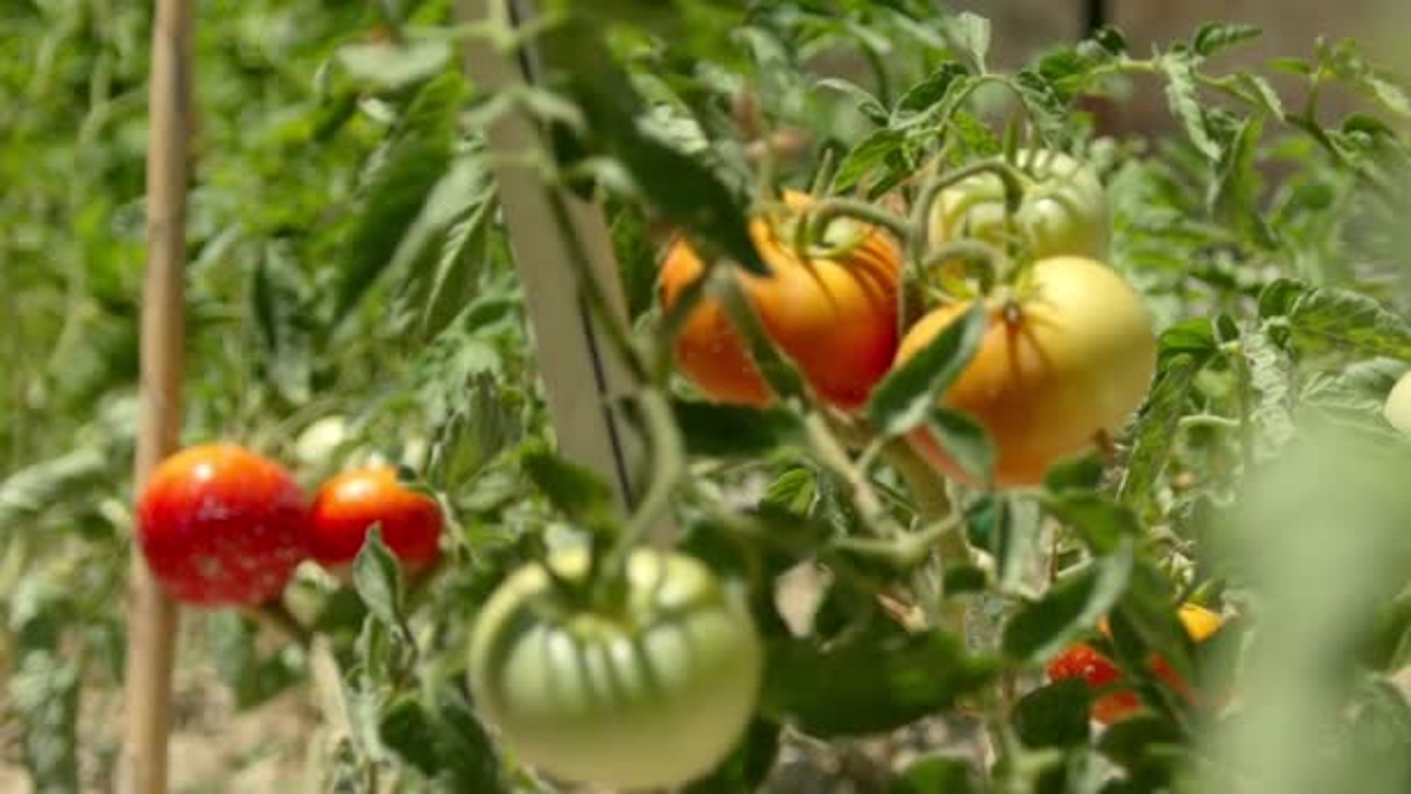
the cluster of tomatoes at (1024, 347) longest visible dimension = 15cm
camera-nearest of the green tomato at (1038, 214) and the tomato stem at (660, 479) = the tomato stem
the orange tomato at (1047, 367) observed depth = 83cm
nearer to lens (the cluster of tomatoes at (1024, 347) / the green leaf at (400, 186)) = the green leaf
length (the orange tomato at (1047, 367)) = 8cm
